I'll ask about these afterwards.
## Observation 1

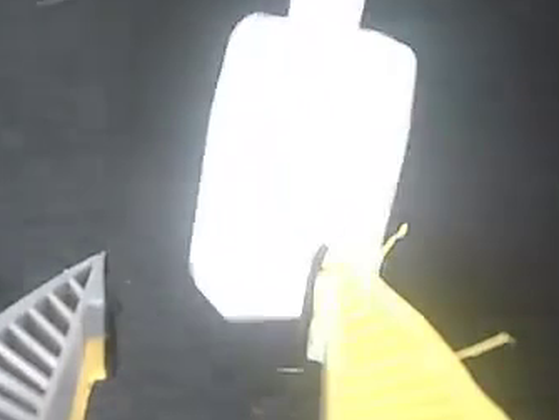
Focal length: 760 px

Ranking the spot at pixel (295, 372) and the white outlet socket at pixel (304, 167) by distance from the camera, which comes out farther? The spot at pixel (295, 372).
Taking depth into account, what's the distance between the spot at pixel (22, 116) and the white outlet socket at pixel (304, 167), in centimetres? Roughly 5.4 centimeters.
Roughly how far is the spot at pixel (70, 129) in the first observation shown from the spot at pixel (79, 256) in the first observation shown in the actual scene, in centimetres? Roughly 2.6 centimeters.
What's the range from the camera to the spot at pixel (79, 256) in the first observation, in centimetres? Roughly 14.8 centimeters.
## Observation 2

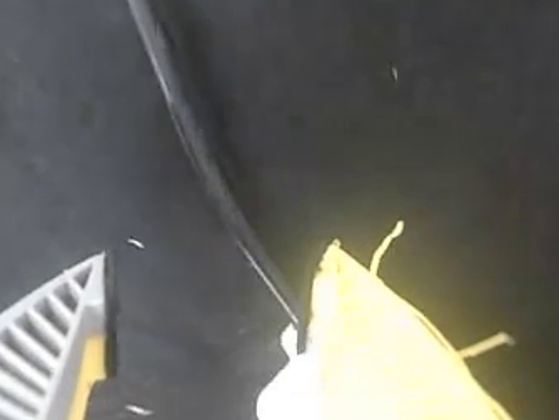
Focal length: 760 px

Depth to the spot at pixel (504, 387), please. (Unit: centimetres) Roughly 16.7 centimeters.
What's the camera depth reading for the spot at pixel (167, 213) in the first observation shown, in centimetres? Roughly 14.7 centimeters.
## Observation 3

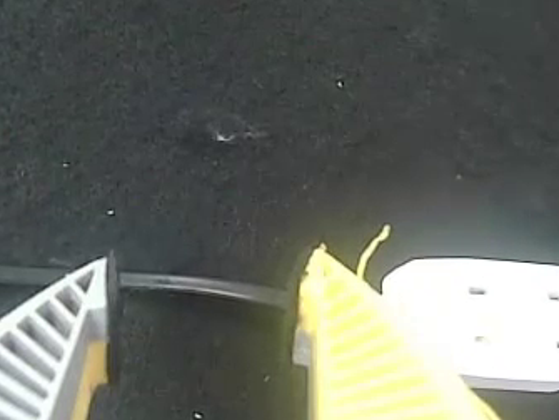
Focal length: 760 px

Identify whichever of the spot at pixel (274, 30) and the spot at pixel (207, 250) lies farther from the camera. The spot at pixel (274, 30).
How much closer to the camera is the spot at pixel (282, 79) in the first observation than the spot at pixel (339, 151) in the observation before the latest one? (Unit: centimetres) 2.6 centimeters.
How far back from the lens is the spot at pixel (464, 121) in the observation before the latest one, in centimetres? Roughly 15.5 centimeters.
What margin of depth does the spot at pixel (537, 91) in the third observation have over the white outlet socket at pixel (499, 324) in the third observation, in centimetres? Roughly 6.2 centimeters.
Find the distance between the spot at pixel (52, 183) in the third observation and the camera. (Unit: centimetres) Roughly 19.4 centimeters.
